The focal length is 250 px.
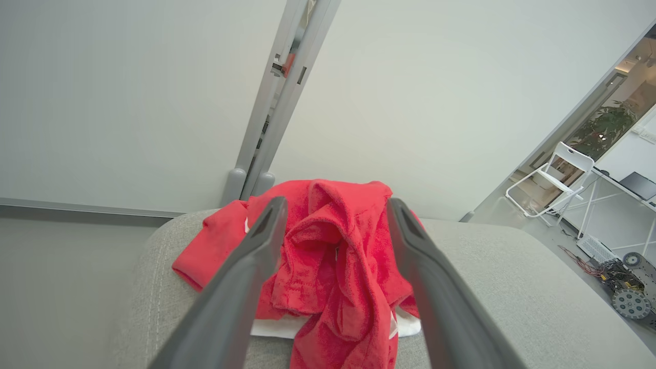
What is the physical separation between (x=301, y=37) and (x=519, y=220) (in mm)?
3049

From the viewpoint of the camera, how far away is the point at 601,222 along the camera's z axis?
2.74 m

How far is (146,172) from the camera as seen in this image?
52.6 centimetres

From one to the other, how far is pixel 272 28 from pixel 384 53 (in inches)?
9.41

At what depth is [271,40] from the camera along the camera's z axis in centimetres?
45.2

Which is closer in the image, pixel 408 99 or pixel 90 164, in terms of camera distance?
pixel 90 164

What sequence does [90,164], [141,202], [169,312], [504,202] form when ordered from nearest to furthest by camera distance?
[169,312], [90,164], [141,202], [504,202]

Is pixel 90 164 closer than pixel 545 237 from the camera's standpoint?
Yes

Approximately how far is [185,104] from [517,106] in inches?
36.71

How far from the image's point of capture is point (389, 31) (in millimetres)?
505

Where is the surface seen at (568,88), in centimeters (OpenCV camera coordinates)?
(80.5, -31.9, 80.1)

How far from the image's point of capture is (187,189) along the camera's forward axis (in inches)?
23.15

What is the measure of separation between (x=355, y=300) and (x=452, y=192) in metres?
0.96

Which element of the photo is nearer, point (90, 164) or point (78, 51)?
point (78, 51)

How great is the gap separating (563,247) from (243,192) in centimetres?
336.2

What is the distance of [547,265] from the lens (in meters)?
0.66

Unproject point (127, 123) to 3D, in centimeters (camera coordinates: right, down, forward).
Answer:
(-37.0, -11.1, 45.4)

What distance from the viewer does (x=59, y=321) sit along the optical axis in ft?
1.36

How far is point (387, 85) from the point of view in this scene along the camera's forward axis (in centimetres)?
58.8

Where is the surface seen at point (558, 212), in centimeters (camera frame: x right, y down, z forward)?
(292.7, 36.5, 306.8)

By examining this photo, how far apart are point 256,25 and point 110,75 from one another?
0.26 m

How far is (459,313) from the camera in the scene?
2.31 inches

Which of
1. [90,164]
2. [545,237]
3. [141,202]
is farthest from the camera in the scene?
[545,237]
